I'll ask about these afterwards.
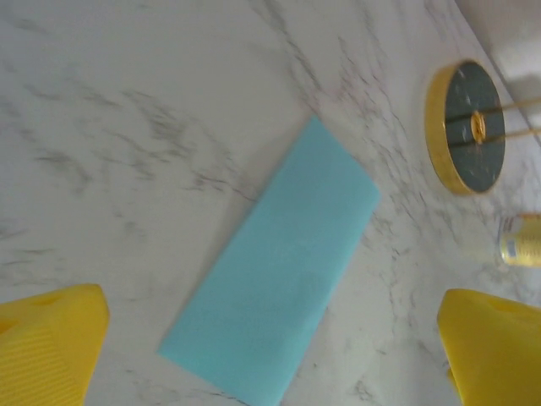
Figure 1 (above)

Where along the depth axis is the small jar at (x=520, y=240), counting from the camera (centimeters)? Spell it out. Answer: Forty-three centimetres.
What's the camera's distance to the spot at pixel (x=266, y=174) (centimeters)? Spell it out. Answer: Twenty-three centimetres.
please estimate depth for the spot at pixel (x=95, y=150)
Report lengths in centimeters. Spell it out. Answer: Seventeen centimetres.
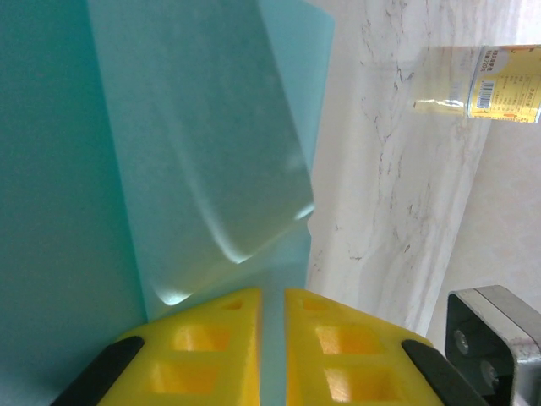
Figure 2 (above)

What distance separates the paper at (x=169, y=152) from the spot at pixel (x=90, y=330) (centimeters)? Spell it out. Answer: Four centimetres.
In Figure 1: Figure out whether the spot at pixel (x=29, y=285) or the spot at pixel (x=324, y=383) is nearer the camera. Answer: The spot at pixel (x=29, y=285).
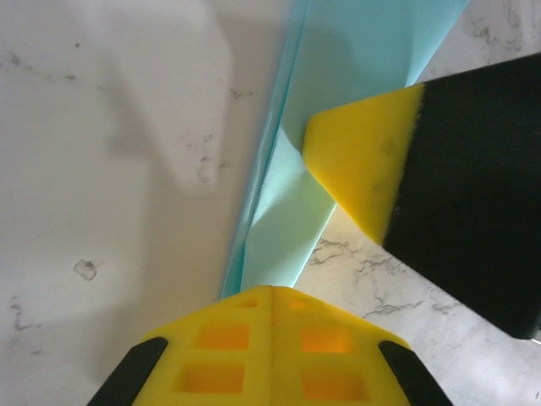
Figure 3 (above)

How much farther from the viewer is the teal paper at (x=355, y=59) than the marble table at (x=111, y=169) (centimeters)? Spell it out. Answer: Three centimetres.
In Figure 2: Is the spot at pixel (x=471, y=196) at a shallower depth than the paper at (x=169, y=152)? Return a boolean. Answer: False
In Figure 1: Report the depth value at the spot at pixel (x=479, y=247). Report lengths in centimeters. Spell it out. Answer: Forty-two centimetres.
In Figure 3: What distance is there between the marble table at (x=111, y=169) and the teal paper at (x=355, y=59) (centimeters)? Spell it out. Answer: Eight centimetres.
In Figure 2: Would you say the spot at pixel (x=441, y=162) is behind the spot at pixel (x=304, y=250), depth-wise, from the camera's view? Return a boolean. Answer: True
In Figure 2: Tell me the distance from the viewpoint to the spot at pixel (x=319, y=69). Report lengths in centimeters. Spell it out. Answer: Ten centimetres.
